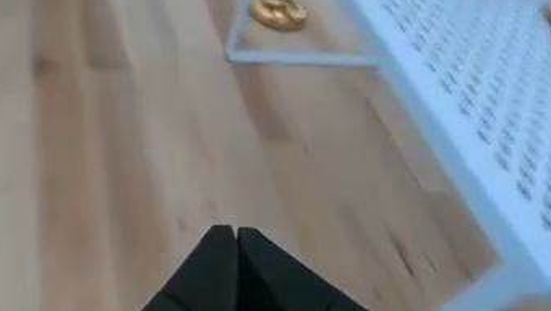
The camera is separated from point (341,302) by 74 mm.
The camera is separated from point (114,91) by 417 mm.
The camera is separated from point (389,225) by 421 mm.
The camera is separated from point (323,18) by 594 mm.
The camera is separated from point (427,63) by 286 mm.
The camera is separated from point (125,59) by 447 mm.
